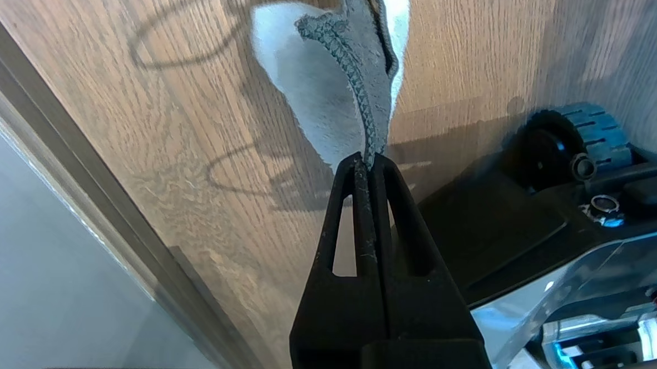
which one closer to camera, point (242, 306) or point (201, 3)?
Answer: Point (201, 3)
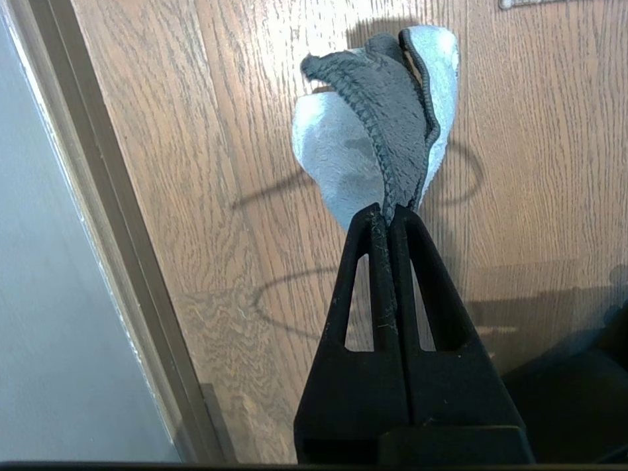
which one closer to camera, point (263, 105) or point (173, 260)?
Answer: Point (263, 105)
